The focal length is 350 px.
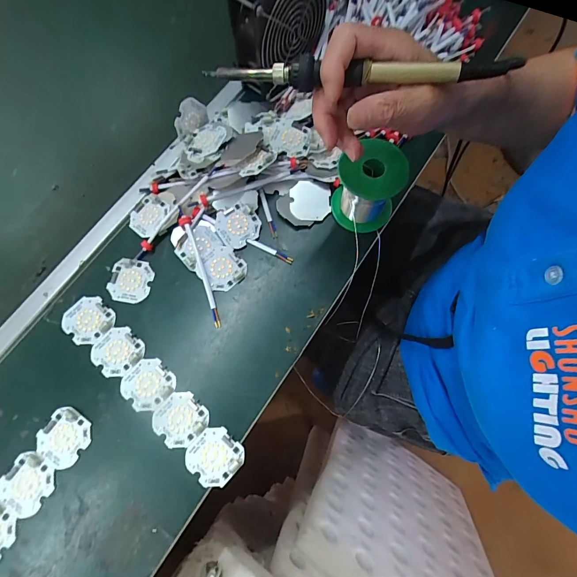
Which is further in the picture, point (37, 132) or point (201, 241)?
point (37, 132)

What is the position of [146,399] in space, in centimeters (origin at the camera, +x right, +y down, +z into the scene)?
(-13.9, 10.8, 34.1)

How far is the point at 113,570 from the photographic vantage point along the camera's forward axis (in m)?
0.301

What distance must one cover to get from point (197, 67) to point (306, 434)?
0.932 meters

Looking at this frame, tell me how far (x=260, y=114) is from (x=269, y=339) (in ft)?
0.866

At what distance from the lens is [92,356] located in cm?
35.5

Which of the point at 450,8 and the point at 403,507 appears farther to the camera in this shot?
the point at 403,507

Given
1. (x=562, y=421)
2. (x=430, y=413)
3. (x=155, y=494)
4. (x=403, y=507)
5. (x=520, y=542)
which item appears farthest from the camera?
(x=520, y=542)

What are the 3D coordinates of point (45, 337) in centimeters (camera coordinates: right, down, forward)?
(-25.4, 5.1, 36.5)

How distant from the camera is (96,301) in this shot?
1.217 feet

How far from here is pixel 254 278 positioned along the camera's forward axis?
38.3 centimetres

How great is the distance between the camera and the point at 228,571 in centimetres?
40.3

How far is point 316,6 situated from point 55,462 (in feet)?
1.893

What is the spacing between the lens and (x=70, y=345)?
360 mm

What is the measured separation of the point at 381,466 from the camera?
0.817 metres

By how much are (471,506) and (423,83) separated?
1080mm

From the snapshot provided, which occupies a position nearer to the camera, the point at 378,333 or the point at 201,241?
the point at 201,241

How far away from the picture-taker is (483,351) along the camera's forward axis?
0.282 meters

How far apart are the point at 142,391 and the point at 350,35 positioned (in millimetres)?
344

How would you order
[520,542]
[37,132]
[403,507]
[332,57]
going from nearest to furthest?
[332,57] → [37,132] → [403,507] → [520,542]

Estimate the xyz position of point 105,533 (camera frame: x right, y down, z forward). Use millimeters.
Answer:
(-162, 218, 310)

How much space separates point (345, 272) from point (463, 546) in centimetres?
69.6

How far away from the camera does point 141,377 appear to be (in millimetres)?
348
